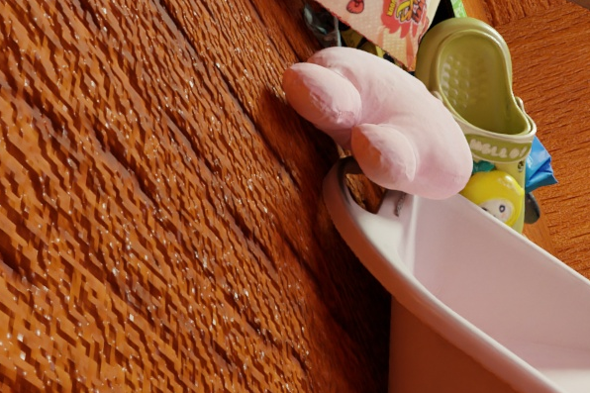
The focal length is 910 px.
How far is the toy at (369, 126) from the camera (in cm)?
52.5
